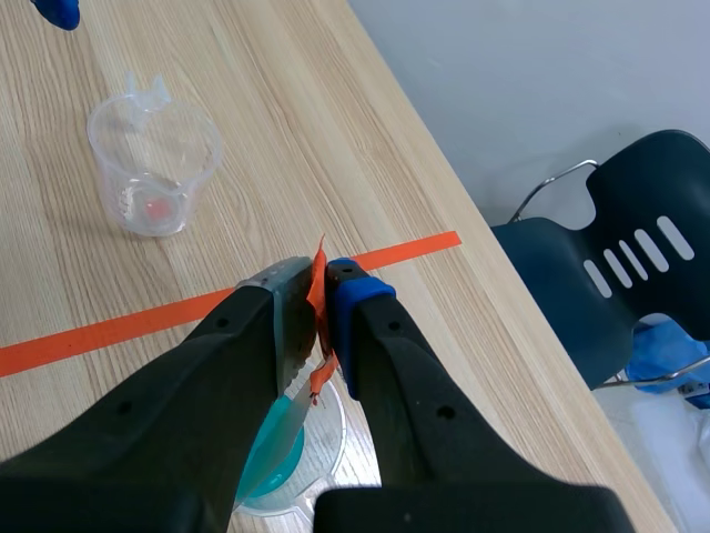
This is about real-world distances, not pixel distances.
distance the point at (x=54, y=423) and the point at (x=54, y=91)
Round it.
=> 30 centimetres
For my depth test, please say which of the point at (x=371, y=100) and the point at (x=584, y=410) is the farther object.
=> The point at (x=371, y=100)
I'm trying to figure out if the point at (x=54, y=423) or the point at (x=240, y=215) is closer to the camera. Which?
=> The point at (x=54, y=423)
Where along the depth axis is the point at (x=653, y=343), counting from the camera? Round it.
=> 165 centimetres
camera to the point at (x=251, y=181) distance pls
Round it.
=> 45 centimetres
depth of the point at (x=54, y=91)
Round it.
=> 40 centimetres
